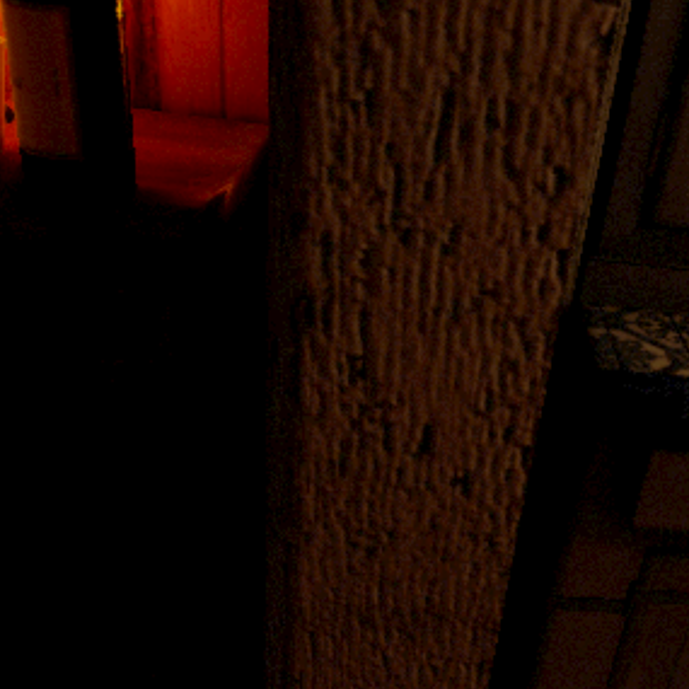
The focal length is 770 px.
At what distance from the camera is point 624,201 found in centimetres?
75

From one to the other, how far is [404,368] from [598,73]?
0.97 ft

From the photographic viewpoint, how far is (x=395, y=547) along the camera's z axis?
79cm

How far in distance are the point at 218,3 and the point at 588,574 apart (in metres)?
0.96

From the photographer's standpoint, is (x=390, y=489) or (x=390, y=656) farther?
(x=390, y=656)

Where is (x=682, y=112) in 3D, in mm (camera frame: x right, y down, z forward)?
(328, -226, 690)

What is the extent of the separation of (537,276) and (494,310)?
0.05 metres

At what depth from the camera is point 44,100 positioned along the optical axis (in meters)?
0.84

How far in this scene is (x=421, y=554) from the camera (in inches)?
31.0

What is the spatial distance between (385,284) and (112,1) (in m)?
0.43

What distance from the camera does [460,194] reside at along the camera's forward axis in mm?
594

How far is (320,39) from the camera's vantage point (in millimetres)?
553

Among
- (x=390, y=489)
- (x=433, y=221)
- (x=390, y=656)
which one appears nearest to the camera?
(x=433, y=221)

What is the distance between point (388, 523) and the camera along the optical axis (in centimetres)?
77

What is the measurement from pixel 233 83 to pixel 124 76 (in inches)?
16.0

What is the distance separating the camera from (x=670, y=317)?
0.78 m

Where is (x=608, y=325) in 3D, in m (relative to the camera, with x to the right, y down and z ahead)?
(0.27, -0.02, 0.76)

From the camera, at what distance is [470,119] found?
56cm

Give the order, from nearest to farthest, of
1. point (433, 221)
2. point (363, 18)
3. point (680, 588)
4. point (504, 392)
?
point (363, 18) < point (433, 221) < point (504, 392) < point (680, 588)

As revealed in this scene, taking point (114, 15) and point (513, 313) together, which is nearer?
point (513, 313)

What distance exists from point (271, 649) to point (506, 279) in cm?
69

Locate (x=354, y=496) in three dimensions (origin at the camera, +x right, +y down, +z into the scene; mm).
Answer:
(16, 143, 759)
